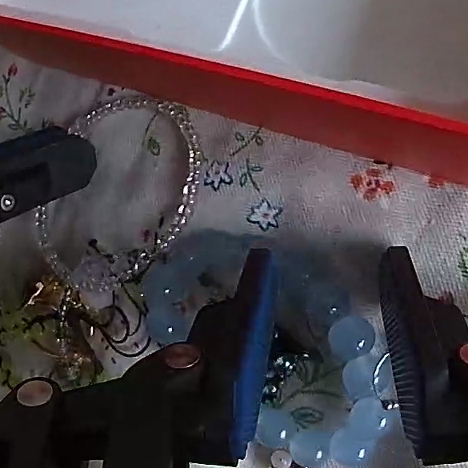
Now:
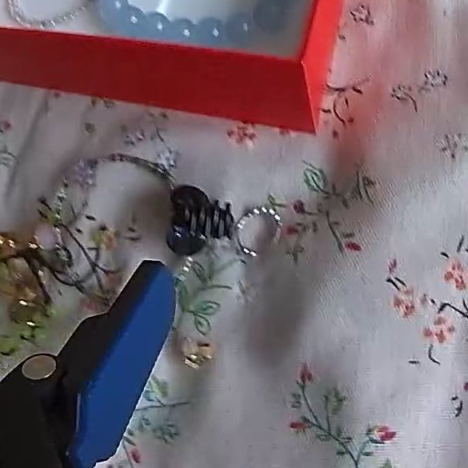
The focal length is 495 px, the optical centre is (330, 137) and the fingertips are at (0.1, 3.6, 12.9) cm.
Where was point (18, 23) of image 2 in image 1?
[58, 9]
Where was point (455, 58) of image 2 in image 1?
out of view
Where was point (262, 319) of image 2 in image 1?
[377, 441]
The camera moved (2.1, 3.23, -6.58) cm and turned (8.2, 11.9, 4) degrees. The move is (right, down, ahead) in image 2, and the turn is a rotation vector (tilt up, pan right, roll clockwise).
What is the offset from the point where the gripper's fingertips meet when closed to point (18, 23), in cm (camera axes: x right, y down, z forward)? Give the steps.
Same point in image 1: (58, 9)
Lens distortion: too large to triangulate
Estimated depth ≈ 18.1 cm
Right of the camera ≈ -13.6 cm
Down from the camera ≈ -5.0 cm
Offset = (right, down, depth) − fingertips = (-13.6, -5.0, 18.1) − (0.1, 3.6, 12.9) = (-13.7, -8.6, 5.2) cm
Between the fingers? no
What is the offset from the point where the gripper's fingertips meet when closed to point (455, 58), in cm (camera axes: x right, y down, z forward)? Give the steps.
Same point in image 1: out of view, so can't triangulate
Estimated depth ≈ 19.6 cm
Right of the camera ≈ 5.1 cm
Down from the camera ≈ -3.2 cm
Offset = (right, down, depth) − fingertips = (5.1, -3.2, 19.6) − (0.1, 3.6, 12.9) = (5.0, -6.8, 6.7) cm
Between the fingers? no
